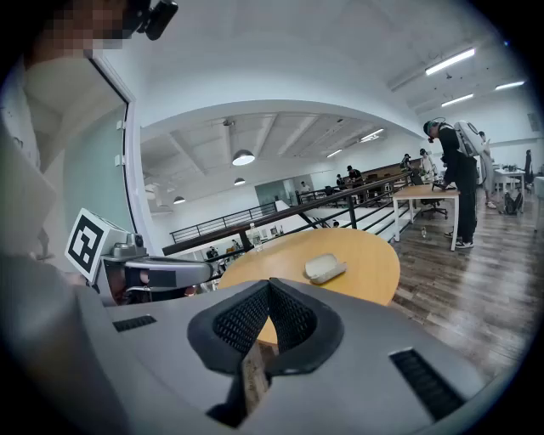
1. Range to pixel (324, 162)? Measure in meters. No need to be exact.
Approx. 7.3 m
2. Which is more close to camera, pixel (198, 166) or pixel (291, 173)?
Pixel (198, 166)
3. Depth of pixel (256, 204) from the viewer? Measure in meters. No need to be exact.
Approx. 6.8 m
4. Depth to pixel (264, 144), please. Measure in meters. No need to be exact.
Approx. 5.3 m
5. How far does pixel (385, 205) sit from pixel (246, 179)? Measure in meters. No need to be exact.
Approx. 6.0 m
6. In this image, is pixel (246, 179) over 3 m away from the camera?
Yes
7. Estimate the distance between the camera and pixel (385, 205). Measure in meters. No need to be exact.
Approx. 1.7 m
